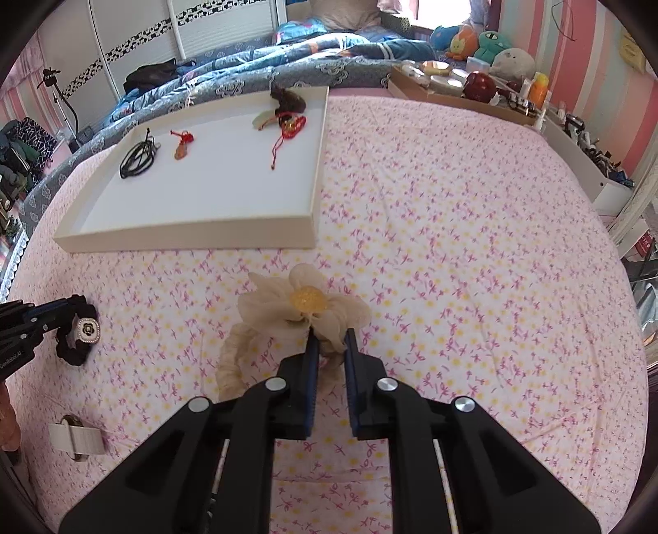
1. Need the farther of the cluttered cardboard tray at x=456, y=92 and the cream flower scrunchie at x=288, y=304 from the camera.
the cluttered cardboard tray
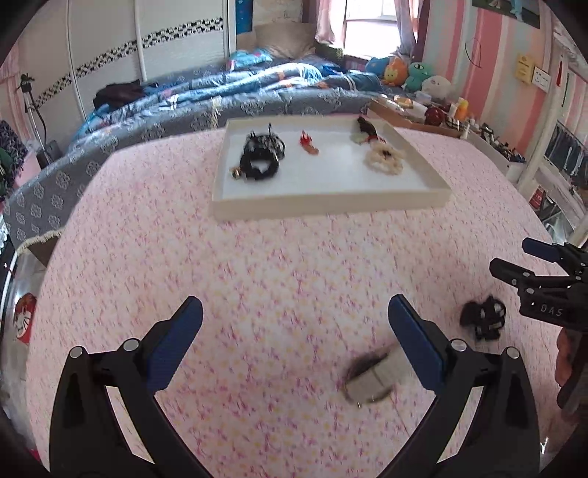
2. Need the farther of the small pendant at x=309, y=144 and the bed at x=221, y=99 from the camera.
the bed
